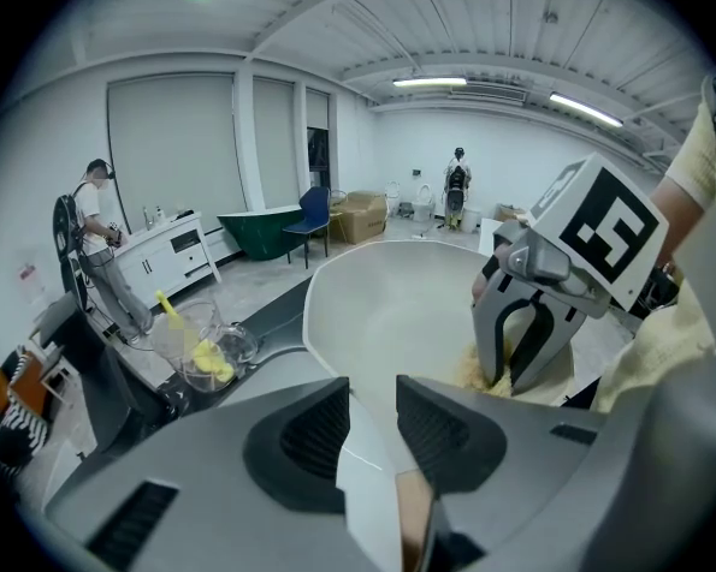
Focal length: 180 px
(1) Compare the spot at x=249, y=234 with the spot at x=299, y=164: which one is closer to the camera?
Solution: spot at x=249, y=234
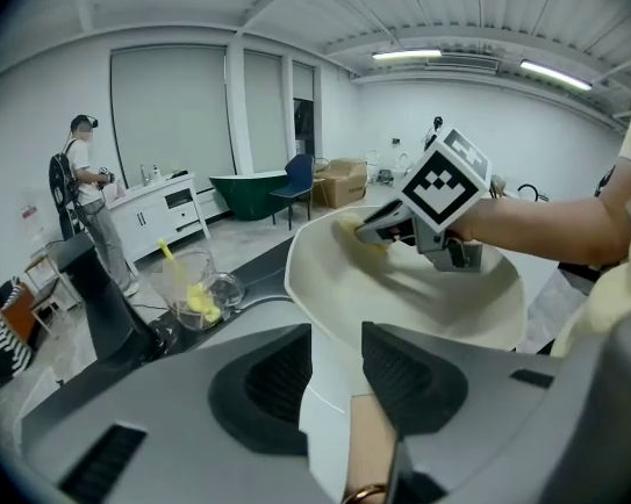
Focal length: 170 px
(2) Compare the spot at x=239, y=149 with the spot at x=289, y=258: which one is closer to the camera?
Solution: spot at x=289, y=258
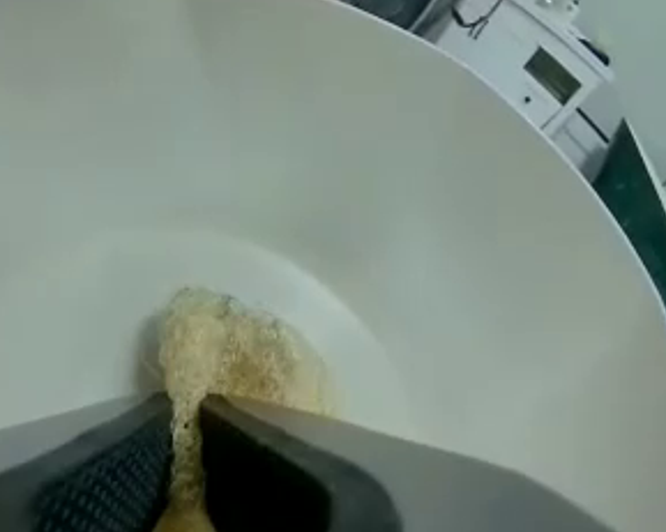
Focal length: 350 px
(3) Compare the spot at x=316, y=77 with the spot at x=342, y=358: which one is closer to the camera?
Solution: spot at x=316, y=77
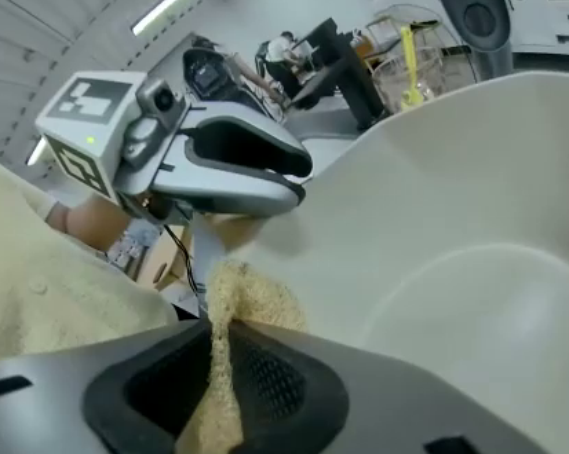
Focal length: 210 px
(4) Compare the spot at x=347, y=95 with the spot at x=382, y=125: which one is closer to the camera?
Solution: spot at x=382, y=125
